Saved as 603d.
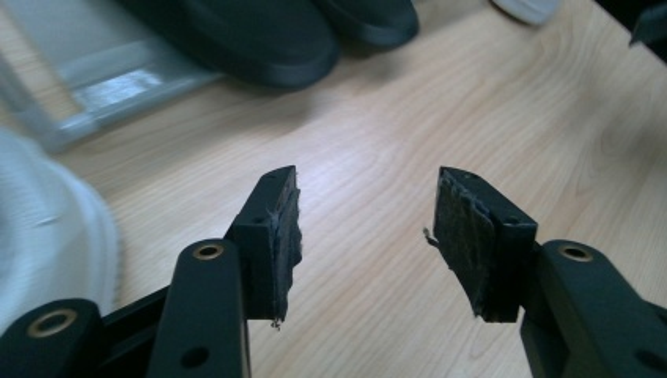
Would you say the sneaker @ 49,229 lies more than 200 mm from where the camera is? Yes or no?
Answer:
no
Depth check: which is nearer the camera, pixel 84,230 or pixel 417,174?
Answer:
pixel 84,230
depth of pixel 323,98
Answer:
approx. 250 mm
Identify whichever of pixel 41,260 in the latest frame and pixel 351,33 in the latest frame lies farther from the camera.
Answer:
pixel 351,33 in the latest frame
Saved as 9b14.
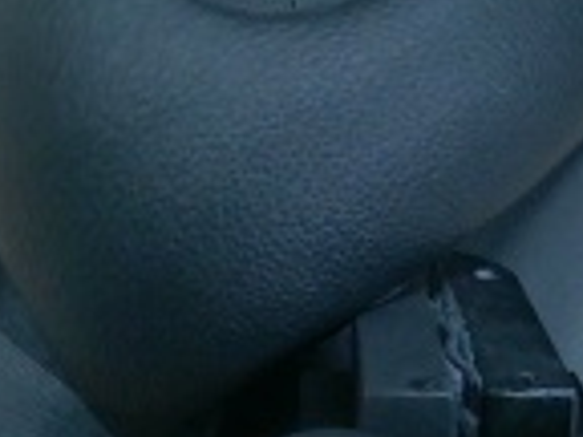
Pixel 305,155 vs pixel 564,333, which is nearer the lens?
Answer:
pixel 305,155
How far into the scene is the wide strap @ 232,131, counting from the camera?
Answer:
approx. 82 mm
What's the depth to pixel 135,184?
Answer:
approx. 81 mm
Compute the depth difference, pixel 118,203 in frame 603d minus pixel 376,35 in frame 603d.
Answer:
approx. -67 mm
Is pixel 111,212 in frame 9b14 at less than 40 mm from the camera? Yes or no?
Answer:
no
